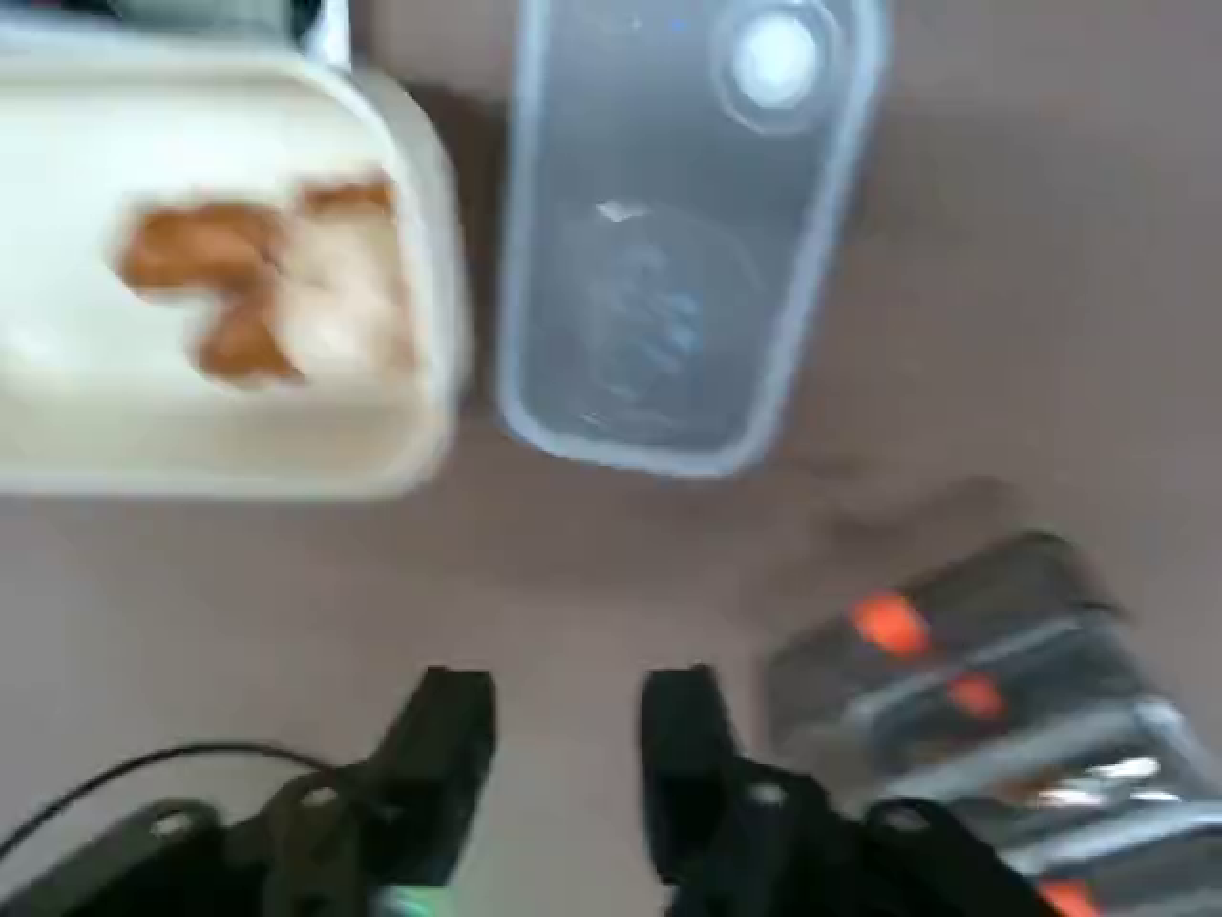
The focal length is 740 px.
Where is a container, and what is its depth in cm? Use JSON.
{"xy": [107, 409], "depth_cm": 25.2}
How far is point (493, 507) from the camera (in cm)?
33.9
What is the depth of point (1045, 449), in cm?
30.0
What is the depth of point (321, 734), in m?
0.441
